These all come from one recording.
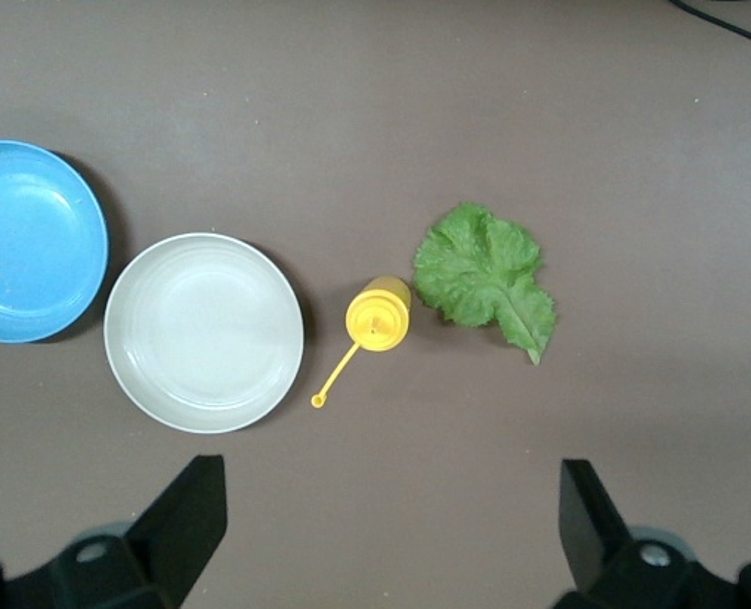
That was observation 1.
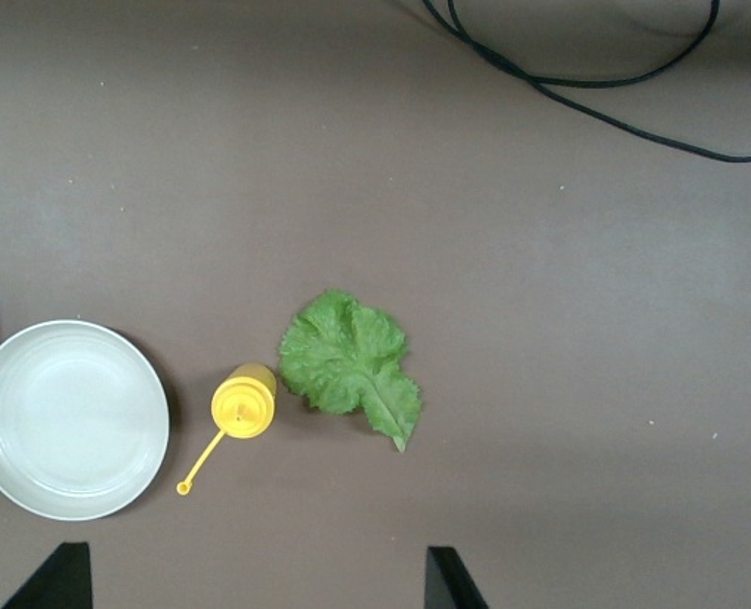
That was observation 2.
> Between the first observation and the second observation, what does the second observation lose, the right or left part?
left
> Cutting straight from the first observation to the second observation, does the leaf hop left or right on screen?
left
